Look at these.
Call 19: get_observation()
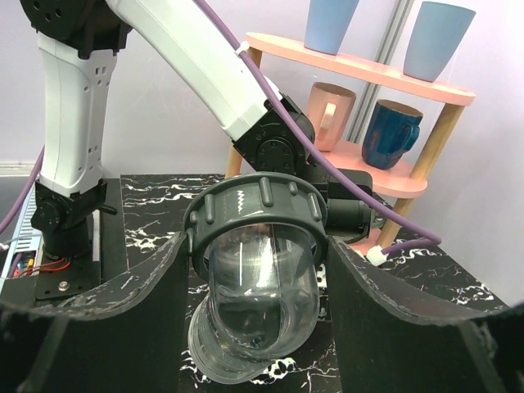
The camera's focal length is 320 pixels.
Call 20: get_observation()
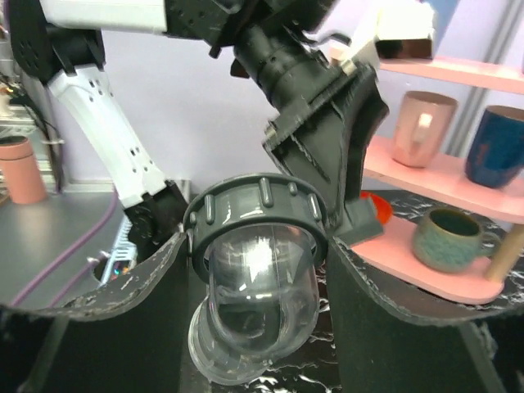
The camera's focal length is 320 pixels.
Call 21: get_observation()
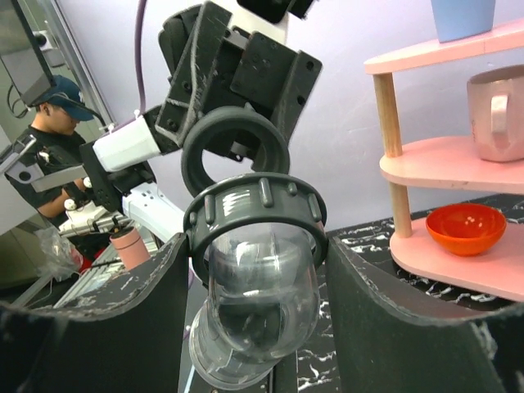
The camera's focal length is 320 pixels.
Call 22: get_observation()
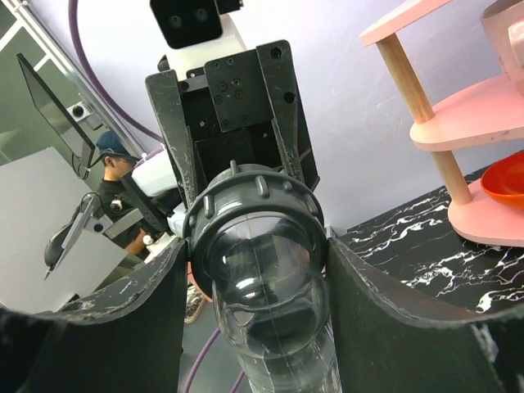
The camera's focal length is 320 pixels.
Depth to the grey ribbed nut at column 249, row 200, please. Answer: 125mm.
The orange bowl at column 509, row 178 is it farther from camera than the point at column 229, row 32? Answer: Yes.
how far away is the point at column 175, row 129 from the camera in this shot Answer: 204mm.
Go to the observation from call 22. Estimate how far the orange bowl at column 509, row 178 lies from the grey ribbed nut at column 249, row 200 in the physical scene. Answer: 502mm.
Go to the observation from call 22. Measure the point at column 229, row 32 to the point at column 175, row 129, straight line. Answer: 87mm.
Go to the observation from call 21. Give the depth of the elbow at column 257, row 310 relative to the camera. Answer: 121mm.
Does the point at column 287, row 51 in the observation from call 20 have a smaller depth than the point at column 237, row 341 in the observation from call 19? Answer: No.
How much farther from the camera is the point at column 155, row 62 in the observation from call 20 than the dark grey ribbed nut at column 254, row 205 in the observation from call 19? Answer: 549mm.
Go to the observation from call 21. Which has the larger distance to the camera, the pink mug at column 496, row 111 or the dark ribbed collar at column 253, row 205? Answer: The pink mug.
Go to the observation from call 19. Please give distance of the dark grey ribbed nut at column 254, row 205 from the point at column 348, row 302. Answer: 49mm.
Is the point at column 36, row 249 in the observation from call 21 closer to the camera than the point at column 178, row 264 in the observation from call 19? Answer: No.
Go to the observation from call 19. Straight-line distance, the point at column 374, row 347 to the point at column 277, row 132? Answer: 238mm.
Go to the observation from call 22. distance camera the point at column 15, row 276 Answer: 1876mm.
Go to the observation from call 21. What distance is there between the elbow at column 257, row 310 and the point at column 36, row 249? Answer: 3005mm.
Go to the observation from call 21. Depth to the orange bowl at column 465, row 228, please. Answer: 534mm.
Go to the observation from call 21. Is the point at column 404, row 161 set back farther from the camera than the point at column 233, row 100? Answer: Yes.
